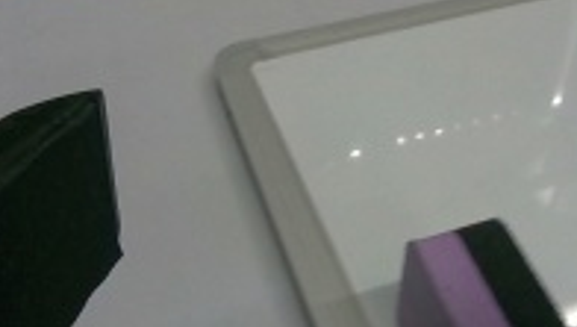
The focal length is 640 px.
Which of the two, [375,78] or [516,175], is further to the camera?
[375,78]

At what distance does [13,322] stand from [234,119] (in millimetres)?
220

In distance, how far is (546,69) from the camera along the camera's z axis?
30.1cm

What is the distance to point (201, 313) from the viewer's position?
0.233m

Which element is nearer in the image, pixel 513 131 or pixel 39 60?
pixel 513 131

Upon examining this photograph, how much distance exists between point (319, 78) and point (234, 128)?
4.7 cm

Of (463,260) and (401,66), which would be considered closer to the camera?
(463,260)

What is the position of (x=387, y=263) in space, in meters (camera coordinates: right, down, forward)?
(0.036, 0.035, 0.230)

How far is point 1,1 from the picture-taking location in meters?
0.382

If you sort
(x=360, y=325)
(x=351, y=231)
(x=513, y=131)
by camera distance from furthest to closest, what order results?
(x=513, y=131)
(x=351, y=231)
(x=360, y=325)

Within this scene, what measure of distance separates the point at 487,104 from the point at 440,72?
0.031 metres

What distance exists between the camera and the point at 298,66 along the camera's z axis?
31.0 cm

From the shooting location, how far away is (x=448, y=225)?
241mm

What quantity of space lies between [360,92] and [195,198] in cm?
8.9

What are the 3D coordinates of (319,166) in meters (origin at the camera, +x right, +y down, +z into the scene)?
(0.014, 0.001, 0.265)

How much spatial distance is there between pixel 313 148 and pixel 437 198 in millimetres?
57

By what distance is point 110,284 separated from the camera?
24.4 cm

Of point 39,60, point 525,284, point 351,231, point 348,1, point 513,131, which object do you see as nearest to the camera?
point 525,284

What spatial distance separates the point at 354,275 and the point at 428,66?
125 mm

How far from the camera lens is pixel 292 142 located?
0.901 feet

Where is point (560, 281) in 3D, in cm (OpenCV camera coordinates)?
(9.6, 4.2, 22.1)

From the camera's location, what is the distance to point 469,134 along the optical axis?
0.273 meters

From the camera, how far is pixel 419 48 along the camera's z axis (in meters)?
0.317
